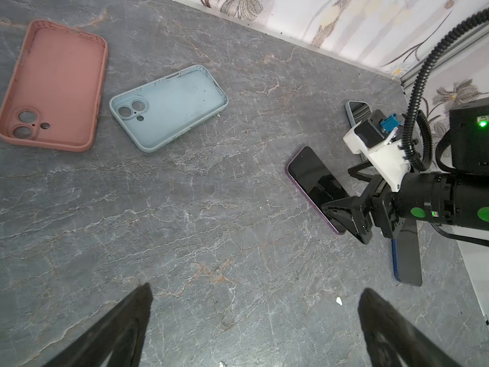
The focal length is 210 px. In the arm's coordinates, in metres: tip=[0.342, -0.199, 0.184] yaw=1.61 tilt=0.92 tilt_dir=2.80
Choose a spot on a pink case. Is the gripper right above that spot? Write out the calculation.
Pink case: pixel (54, 88)
Going straight down, the gripper lands at: (184, 277)
Gap right in the picture ≈ -0.164 m
Gap up in the picture ≈ 0.187 m
Picture right, in the arm's axes = (cos(yaw), sin(yaw)) = (cos(1.61), sin(1.61)) = (-0.039, 0.999)
Picture up, in the arm's axes = (-sin(yaw), cos(yaw)) = (-0.999, -0.039)
Move = gap right * picture right + gap up * picture up = -0.164 * (-0.039, 0.999) + 0.187 * (-0.999, -0.039) = (-0.180, -0.171) m
Target = tip + move = (0.342, -0.199) + (-0.180, -0.171) = (0.162, -0.370) m
Length of the move = sqrt((-0.180)^2 + (-0.171)^2) = 0.248 m
Lined up (within 0.02 m)? 0.248 >= 0.02, so no
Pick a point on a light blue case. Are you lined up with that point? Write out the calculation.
Light blue case: pixel (160, 109)
Going straight down, the gripper lands at: (184, 277)
Gap right in the picture ≈ -0.053 m
Gap up in the picture ≈ 0.195 m
Picture right, in the arm's axes = (cos(yaw), sin(yaw)) = (cos(1.61), sin(1.61)) = (-0.039, 0.999)
Picture up, in the arm's axes = (-sin(yaw), cos(yaw)) = (-0.999, -0.039)
Move = gap right * picture right + gap up * picture up = -0.053 * (-0.039, 0.999) + 0.195 * (-0.999, -0.039) = (-0.193, -0.061) m
Target = tip + move = (0.342, -0.199) + (-0.193, -0.061) = (0.149, -0.260) m
Length of the move = sqrt((-0.193)^2 + (-0.061)^2) = 0.202 m
Lined up (within 0.02 m)? 0.202 >= 0.02, so no
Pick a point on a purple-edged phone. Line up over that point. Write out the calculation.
Purple-edged phone: pixel (308, 173)
Going straight down, the gripper lands at: (184, 277)
Gap right in the picture ≈ 0.187 m
Gap up in the picture ≈ 0.146 m
Picture right, in the arm's axes = (cos(yaw), sin(yaw)) = (cos(1.61), sin(1.61)) = (-0.039, 0.999)
Picture up, in the arm's axes = (-sin(yaw), cos(yaw)) = (-0.999, -0.039)
Move = gap right * picture right + gap up * picture up = 0.187 * (-0.039, 0.999) + 0.146 * (-0.999, -0.039) = (-0.153, 0.181) m
Target = tip + move = (0.342, -0.199) + (-0.153, 0.181) = (0.189, -0.018) m
Length of the move = sqrt((-0.153)^2 + 0.181^2) = 0.237 m
Already lined up (within 0.02 m)? 0.237 >= 0.02, so no
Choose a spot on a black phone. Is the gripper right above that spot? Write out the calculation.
Black phone: pixel (406, 252)
Going straight down, the gripper lands at: (184, 277)
Gap right in the picture ≈ 0.413 m
Gap up in the picture ≈ 0.028 m
Picture right, in the arm's axes = (cos(yaw), sin(yaw)) = (cos(1.61), sin(1.61)) = (-0.039, 0.999)
Picture up, in the arm's axes = (-sin(yaw), cos(yaw)) = (-0.999, -0.039)
Move = gap right * picture right + gap up * picture up = 0.413 * (-0.039, 0.999) + 0.028 * (-0.999, -0.039) = (-0.044, 0.411) m
Target = tip + move = (0.342, -0.199) + (-0.044, 0.411) = (0.298, 0.212) m
Length of the move = sqrt((-0.044)^2 + 0.411^2) = 0.413 m
Lined up (within 0.02 m)? 0.413 >= 0.02, so no
